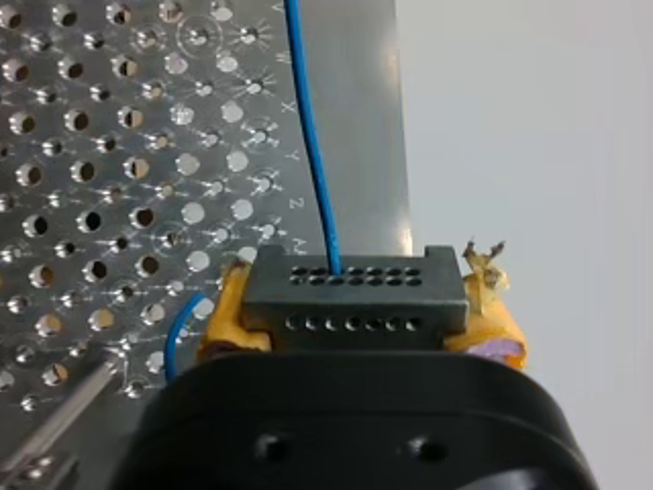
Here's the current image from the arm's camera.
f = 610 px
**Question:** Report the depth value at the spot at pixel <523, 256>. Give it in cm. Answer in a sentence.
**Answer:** That's 33.2 cm.

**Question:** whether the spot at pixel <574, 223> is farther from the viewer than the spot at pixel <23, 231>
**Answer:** yes

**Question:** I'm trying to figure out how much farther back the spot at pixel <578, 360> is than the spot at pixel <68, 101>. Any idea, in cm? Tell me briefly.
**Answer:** Roughly 8.1 cm.

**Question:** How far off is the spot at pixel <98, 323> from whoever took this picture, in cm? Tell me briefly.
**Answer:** 26.6 cm from the camera.

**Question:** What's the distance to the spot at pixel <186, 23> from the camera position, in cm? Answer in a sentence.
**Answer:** The camera is 26.4 cm from the spot at pixel <186, 23>.

